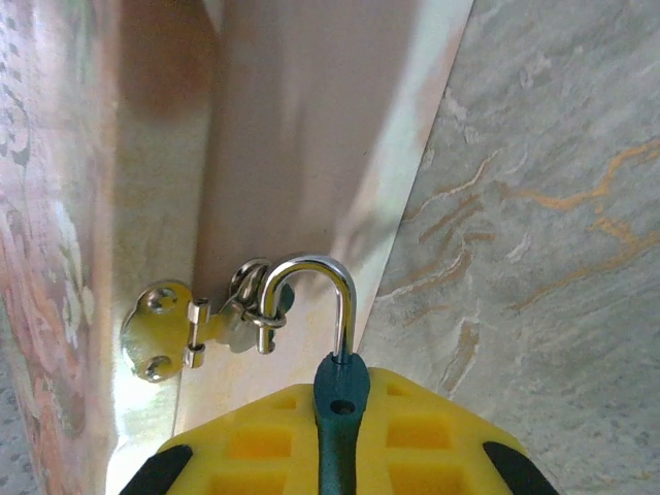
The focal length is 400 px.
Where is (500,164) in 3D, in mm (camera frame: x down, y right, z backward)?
(-21, 42, -100)

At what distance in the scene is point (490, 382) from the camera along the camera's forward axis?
4.32 inches

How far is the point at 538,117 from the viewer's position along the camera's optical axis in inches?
3.61

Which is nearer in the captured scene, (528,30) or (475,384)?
(528,30)

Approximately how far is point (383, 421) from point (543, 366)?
2.02 inches

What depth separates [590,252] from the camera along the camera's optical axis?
3.48 inches

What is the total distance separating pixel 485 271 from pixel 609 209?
0.032 metres

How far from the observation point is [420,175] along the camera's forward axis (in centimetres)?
11.7

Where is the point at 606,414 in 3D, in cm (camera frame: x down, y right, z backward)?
(3.8, 6.2, -9.0)

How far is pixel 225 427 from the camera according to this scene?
0.069m

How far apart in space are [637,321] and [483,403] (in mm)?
46

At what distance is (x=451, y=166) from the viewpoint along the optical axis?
109mm

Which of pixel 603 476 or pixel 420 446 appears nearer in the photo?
pixel 420 446

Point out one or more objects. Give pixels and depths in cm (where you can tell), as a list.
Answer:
- brass hasp (155, 330)
- chrome shackle (309, 266)
- padlock (341, 390): 8.3 cm

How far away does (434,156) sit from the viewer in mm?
113

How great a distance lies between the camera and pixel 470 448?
0.202ft

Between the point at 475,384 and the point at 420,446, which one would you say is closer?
the point at 420,446
